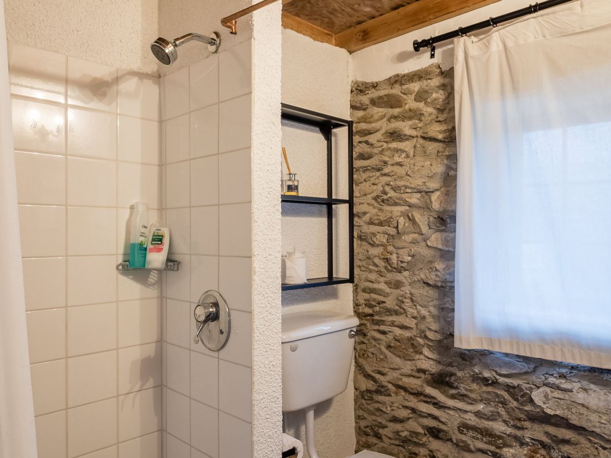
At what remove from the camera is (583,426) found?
1550mm

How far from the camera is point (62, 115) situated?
4.49 ft

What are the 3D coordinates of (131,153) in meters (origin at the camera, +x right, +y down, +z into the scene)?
(-0.60, -0.26, 1.52)

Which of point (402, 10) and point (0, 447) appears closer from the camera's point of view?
point (0, 447)

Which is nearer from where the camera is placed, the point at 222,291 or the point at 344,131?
the point at 222,291

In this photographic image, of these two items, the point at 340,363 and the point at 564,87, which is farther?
the point at 340,363

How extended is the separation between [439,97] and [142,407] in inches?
67.6

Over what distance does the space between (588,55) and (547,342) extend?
1014 mm

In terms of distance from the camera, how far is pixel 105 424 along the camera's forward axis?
1441mm

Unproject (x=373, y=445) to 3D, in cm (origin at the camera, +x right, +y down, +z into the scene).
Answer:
(34, 107, 216)

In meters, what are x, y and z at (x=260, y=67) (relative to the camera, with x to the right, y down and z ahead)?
(-0.13, -0.46, 1.26)

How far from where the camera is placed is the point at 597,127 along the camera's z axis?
4.86 feet

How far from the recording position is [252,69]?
1239 millimetres

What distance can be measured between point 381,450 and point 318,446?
1.02 ft

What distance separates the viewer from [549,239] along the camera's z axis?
158 cm

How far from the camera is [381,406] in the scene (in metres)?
2.14

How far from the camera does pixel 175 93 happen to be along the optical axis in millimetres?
1519

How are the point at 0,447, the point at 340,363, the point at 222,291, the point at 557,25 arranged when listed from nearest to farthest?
the point at 0,447 < the point at 222,291 < the point at 557,25 < the point at 340,363

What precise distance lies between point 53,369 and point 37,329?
0.13 meters

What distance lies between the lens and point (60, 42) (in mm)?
1376

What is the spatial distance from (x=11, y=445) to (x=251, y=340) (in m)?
0.70

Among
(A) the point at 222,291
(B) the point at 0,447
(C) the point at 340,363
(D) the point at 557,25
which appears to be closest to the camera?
(B) the point at 0,447

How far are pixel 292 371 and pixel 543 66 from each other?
1.49 meters
